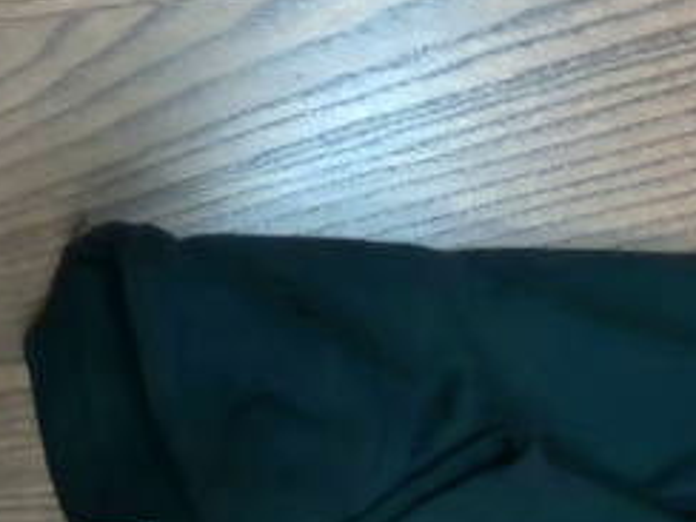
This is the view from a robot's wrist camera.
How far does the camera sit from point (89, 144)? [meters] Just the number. 0.333
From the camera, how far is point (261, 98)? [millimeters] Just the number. 342
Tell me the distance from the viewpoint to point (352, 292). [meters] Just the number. 0.345
